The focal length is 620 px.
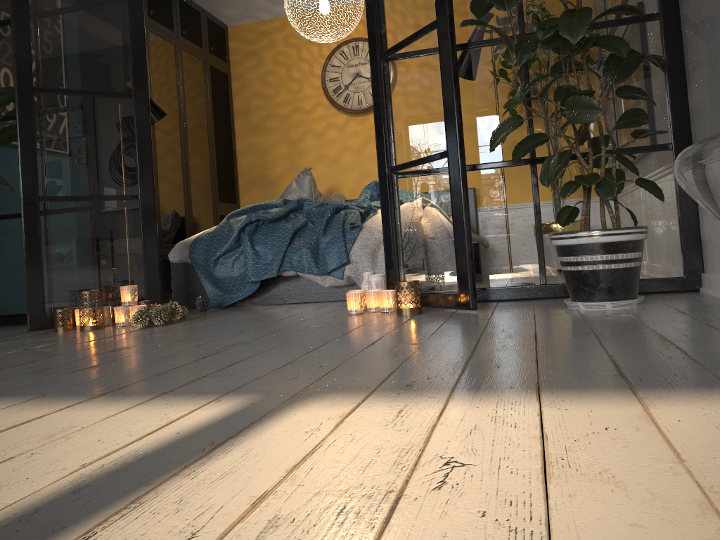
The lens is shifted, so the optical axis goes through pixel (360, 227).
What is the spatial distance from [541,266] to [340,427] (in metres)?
2.05

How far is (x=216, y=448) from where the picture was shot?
0.94 m

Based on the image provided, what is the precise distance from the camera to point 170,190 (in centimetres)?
497

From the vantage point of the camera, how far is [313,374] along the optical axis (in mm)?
1451

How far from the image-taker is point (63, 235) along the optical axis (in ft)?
10.3

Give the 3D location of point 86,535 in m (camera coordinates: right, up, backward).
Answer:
(-0.29, -0.32, -0.66)

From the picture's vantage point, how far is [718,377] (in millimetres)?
1141

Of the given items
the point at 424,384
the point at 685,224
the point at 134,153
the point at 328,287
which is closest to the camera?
the point at 424,384

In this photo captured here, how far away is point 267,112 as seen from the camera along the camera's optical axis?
20.0 feet

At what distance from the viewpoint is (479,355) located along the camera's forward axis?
5.07 feet

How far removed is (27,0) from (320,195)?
2560 millimetres

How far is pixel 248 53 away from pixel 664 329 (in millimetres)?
5245

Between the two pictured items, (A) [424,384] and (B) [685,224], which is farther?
(B) [685,224]

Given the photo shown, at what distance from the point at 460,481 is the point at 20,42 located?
3.23m

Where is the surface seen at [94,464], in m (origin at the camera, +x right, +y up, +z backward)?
(-0.38, -0.34, -0.90)

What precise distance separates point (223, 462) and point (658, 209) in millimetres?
2428

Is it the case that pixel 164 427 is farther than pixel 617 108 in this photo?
No

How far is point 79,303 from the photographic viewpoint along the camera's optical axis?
2.96 metres

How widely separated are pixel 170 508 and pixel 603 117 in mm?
2592

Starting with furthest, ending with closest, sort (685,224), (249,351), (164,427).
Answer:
(685,224) → (249,351) → (164,427)

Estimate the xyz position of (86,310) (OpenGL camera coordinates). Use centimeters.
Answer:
(-130, -39, -294)

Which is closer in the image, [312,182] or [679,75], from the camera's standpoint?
[679,75]

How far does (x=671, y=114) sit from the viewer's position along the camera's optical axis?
271cm
